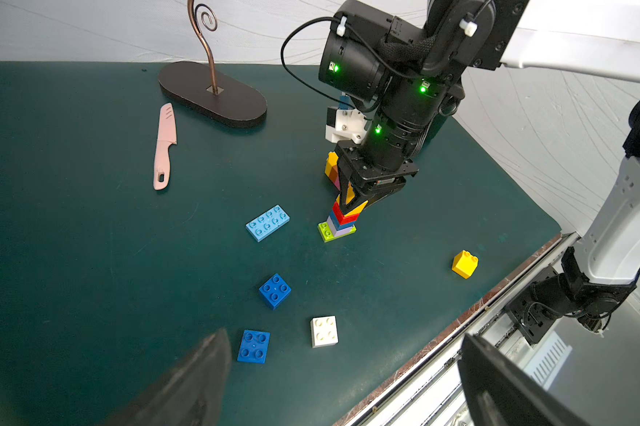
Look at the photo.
Q1. Which side edge of the frame is the yellow brick near column 464, row 267 farthest from: right or left?
A1. Left

Q2. From the camera's view, would pushing the yellow brick near column 464, row 267 on its left side make it slide toward the blue brick near column 263, row 226?
A2. No

